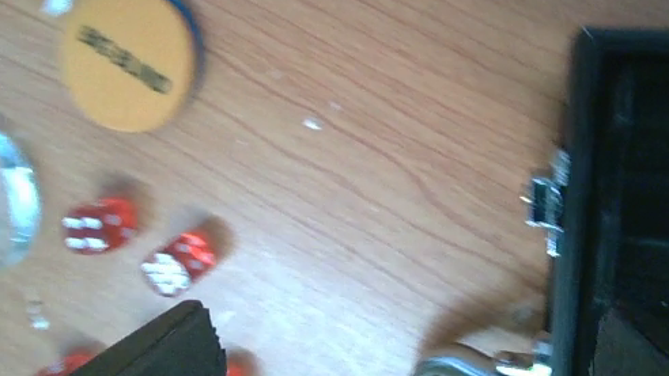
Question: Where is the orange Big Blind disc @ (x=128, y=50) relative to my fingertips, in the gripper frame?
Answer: 92 millimetres left, 22 millimetres up, 97 millimetres forward

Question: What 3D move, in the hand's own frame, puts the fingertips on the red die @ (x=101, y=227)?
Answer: 101 millimetres left, 31 millimetres down, 72 millimetres forward

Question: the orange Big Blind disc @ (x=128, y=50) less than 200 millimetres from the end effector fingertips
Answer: yes

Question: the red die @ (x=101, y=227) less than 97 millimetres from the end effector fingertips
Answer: no

